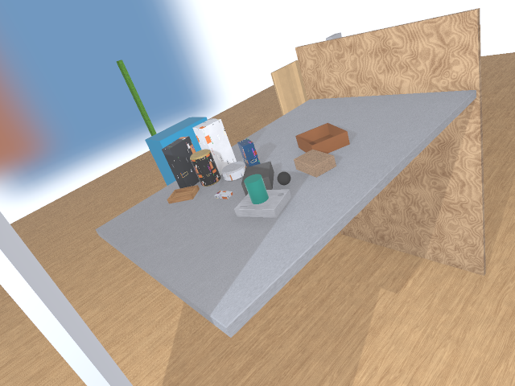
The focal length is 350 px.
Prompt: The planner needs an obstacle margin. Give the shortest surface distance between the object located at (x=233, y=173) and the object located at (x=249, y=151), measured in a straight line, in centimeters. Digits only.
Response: 0.9

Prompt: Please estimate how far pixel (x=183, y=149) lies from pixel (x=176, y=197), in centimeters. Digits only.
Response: 17.1

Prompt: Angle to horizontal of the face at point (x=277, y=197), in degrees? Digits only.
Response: 6

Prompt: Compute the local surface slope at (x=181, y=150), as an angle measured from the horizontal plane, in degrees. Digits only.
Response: 90

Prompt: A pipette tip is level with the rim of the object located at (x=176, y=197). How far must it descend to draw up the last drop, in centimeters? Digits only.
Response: 1.0

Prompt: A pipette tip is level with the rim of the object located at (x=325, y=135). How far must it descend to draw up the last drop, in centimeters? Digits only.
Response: 4.2

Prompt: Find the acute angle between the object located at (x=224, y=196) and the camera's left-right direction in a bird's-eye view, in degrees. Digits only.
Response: 35

